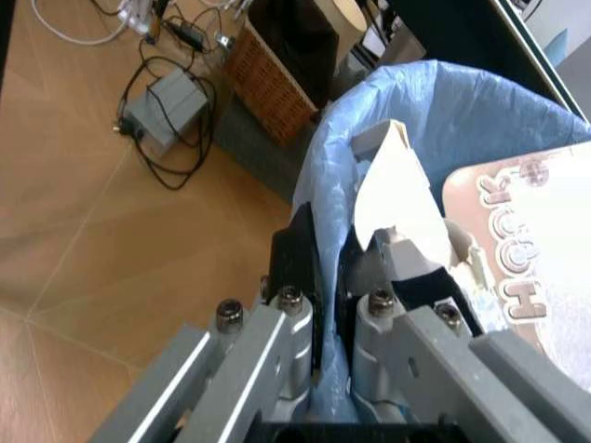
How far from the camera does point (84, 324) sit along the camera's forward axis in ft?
2.04

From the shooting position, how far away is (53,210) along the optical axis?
666mm

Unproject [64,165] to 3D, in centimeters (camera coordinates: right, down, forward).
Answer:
(-55.7, -10.2, 71.4)

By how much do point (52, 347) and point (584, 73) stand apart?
225.4cm

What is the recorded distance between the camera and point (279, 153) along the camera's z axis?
1.05 meters

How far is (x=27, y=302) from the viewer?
0.58 meters

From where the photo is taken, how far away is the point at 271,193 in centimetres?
110.2

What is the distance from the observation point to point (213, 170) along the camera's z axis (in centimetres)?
97.9

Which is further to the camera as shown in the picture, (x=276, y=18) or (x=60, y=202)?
(x=276, y=18)

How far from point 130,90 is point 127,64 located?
0.273ft

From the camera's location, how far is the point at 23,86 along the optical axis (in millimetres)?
729

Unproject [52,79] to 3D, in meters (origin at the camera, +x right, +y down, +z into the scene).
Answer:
(-0.635, -0.278, 0.775)

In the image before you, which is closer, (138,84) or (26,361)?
(26,361)

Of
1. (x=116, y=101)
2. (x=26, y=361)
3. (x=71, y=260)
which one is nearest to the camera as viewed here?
(x=26, y=361)

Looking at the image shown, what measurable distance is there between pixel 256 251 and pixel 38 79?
0.66 m

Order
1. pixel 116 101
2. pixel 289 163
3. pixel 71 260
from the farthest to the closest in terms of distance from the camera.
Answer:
pixel 289 163 > pixel 116 101 > pixel 71 260

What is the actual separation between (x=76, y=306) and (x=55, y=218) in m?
0.16

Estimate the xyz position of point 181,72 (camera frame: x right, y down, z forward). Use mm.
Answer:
(-380, -371, 989)

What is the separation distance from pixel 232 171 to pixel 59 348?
0.60 meters

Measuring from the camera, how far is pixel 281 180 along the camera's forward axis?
1.08 m

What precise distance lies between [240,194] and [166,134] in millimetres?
267

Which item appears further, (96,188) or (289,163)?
(289,163)

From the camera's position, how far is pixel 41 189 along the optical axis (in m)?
0.67
